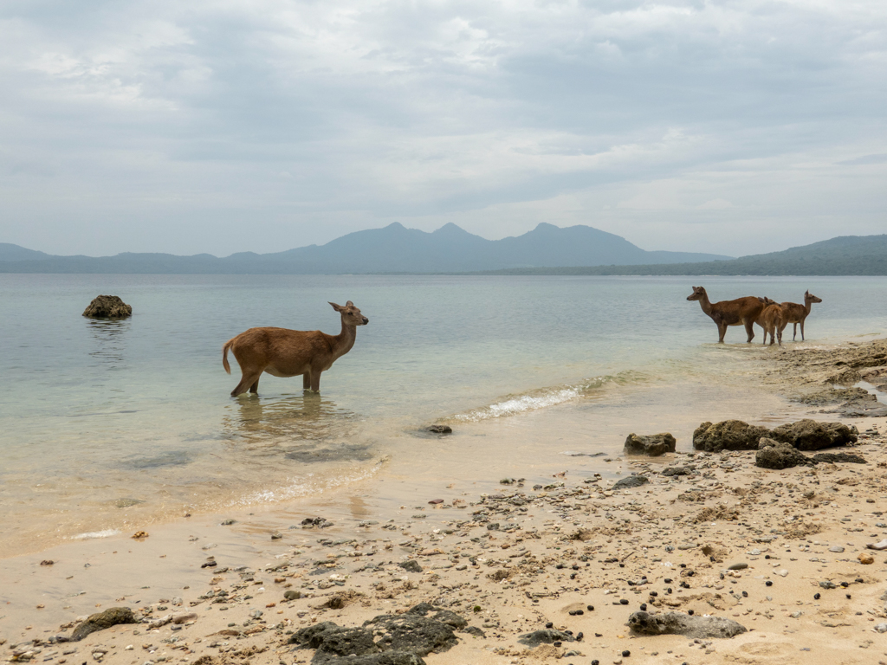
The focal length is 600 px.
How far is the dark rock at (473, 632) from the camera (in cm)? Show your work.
Edge pixels: (462, 628), (485, 635)
Physical size ~ 14.0 cm
Size in the image = sqrt((485 - 462)**2 + (635 - 628)**2) = 24 px
Depth = focal length * physical size / size in the image = 600 * 14.0 / 24 = 350.0 cm
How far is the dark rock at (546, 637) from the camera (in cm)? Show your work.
Edge pixels: (518, 640), (572, 633)
Physical size ~ 31.6 cm
Size in the image = sqrt((572 - 518)**2 + (640 - 633)**2) = 54 px
Depth = focal length * physical size / size in the image = 600 * 31.6 / 54 = 351.1 cm
